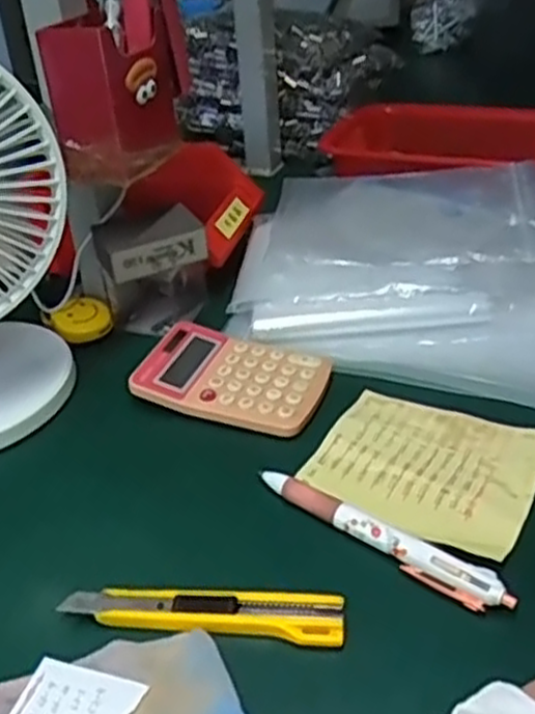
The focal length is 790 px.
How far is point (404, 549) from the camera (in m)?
0.382
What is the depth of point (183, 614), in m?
0.355
